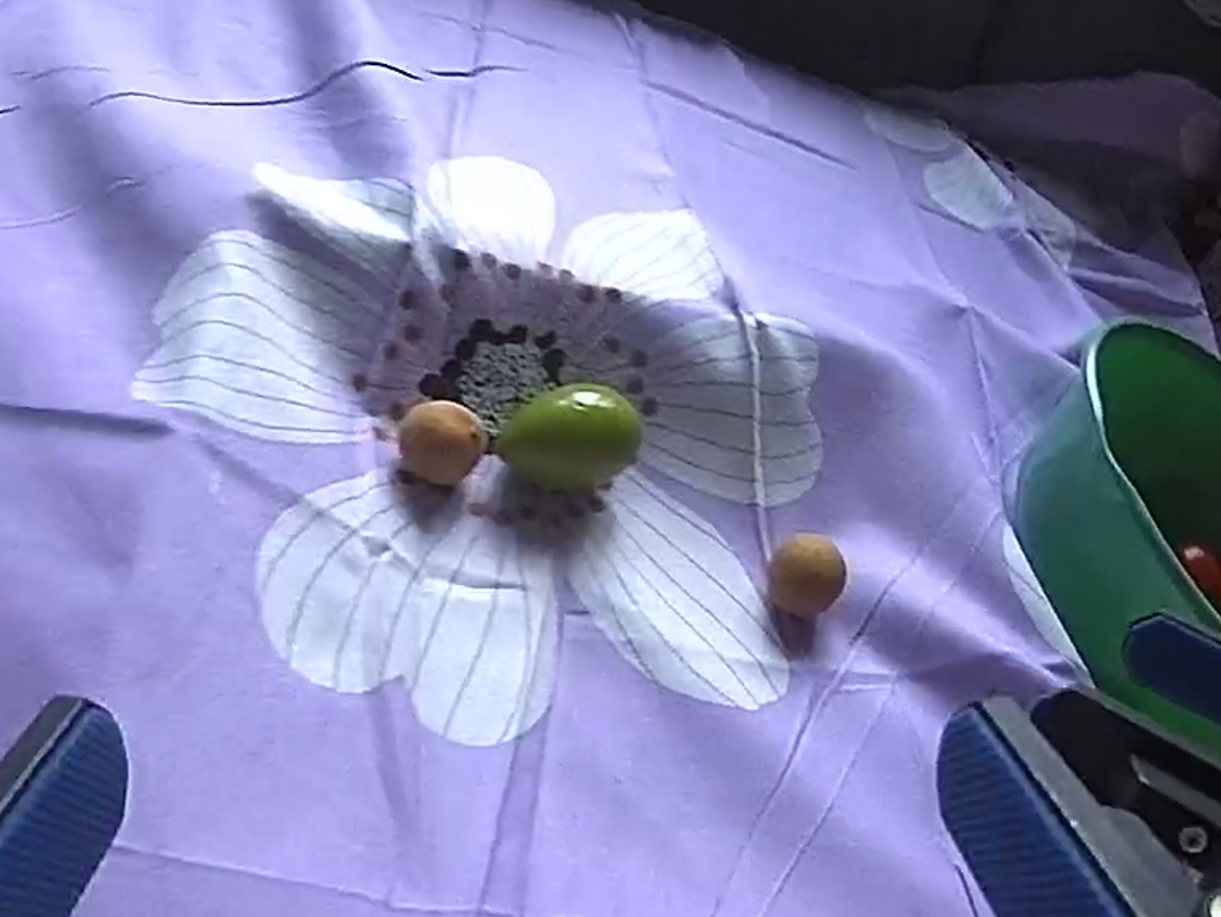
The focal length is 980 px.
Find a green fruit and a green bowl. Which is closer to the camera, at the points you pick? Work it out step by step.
Green fruit: at (571, 432), depth ≈ 30.1 cm
Green bowl: at (1164, 447), depth ≈ 41.6 cm
Comparison: 30.1 < 41.6
Closer to the camera: green fruit
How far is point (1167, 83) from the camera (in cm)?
60.9
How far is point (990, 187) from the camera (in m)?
0.564
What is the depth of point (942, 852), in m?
0.253
